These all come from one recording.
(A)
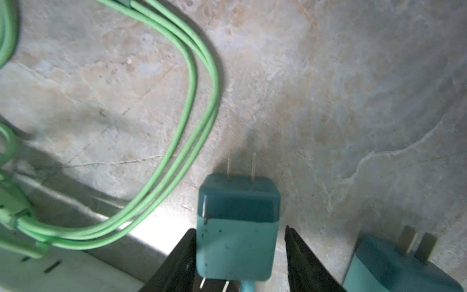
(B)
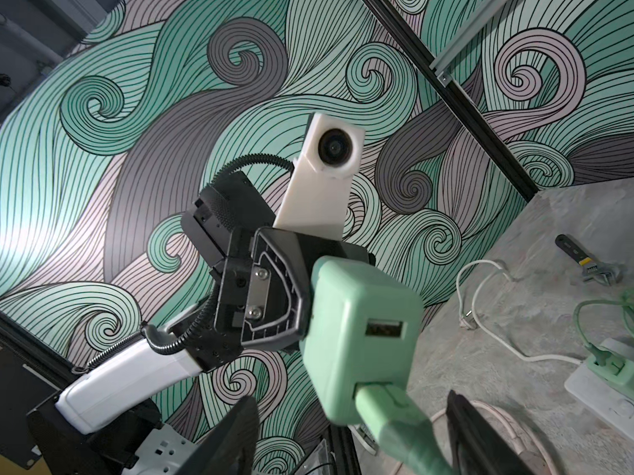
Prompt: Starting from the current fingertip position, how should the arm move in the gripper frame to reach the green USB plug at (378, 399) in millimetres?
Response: Right 9 millimetres / up 17 millimetres / back 9 millimetres.

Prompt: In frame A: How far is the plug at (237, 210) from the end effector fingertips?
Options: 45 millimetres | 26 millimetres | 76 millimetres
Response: 26 millimetres

